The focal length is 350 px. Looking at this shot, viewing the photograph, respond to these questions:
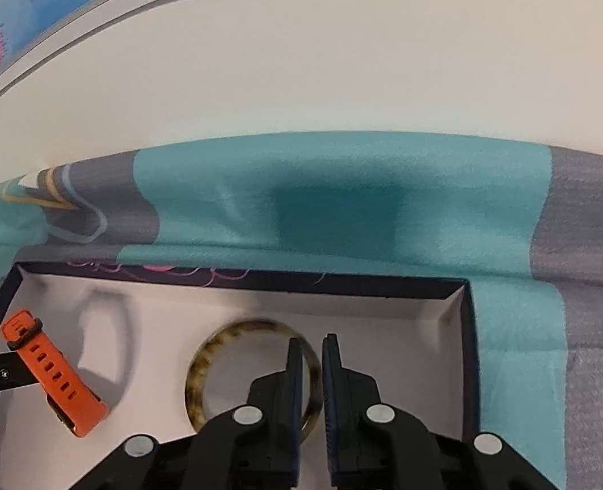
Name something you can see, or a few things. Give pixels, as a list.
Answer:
- tortoiseshell bangle [204, 368]

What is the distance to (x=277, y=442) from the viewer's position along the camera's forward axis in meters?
0.070

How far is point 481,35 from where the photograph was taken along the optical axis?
122 mm

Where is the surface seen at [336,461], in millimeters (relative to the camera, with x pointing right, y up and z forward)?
(8, -47, 66)

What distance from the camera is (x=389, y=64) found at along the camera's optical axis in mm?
147

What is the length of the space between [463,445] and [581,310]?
0.113 metres

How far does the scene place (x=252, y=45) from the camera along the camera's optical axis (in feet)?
0.510

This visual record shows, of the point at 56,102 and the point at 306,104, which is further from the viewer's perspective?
the point at 56,102

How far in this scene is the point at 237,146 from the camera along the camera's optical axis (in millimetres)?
196

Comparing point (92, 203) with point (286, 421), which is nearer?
point (286, 421)

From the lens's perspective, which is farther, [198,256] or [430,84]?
[198,256]

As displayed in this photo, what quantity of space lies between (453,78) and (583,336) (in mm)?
135

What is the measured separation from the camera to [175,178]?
21.1 centimetres

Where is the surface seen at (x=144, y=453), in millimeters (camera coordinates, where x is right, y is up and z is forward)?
(-34, -44, 59)

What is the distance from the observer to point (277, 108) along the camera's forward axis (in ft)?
0.594

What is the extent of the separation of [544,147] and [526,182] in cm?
2.3

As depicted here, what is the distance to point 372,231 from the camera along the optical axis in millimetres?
197

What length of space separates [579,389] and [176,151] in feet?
0.840
